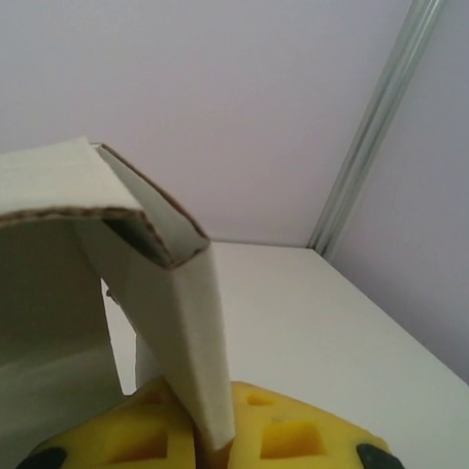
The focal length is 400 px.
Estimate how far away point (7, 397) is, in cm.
10.8
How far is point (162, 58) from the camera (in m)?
0.535
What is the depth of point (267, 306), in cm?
51.6
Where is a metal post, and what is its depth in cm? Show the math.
Position in the image: (379, 125)
Edges: (363, 119), (386, 129)
Size in pixels = √((386 - 363)² + (129 - 119)²) = 25 px
True size ≈ 4.4 cm
Distance from the camera = focal length × true size / size in pixels = 400 × 4.4 / 25 = 70.4 cm
